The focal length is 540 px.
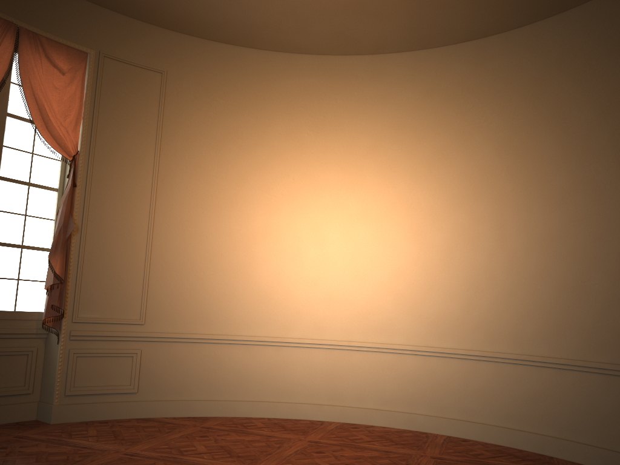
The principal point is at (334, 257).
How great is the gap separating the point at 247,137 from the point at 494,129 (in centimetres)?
277

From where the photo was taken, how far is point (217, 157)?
615 centimetres

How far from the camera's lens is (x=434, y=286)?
19.1 feet

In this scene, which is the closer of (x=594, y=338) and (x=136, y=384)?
(x=594, y=338)

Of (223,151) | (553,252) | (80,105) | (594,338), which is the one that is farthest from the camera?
(223,151)

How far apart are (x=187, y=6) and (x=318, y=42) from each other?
1.47 metres

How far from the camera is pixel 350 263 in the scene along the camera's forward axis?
6134 mm

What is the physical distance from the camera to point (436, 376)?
5.69 m

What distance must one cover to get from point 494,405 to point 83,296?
4.25 meters

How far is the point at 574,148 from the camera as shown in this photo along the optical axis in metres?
5.07

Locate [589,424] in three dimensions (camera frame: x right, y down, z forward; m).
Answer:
(2.22, 1.46, 4.69)

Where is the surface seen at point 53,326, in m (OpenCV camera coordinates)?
(-2.77, 0.68, 5.28)

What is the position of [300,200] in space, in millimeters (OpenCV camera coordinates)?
(-398, -659, 6258)

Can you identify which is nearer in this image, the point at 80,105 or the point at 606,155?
the point at 606,155

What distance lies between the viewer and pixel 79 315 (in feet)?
17.6

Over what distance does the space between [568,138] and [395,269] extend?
2.18 metres

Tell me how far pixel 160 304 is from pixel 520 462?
3.88 meters

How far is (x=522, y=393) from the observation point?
517cm

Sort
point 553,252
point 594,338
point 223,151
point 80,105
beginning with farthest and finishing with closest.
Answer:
point 223,151 → point 80,105 → point 553,252 → point 594,338

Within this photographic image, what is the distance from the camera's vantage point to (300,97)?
6.39 meters

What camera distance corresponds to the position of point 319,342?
6.03m

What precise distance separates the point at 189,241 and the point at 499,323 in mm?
3424
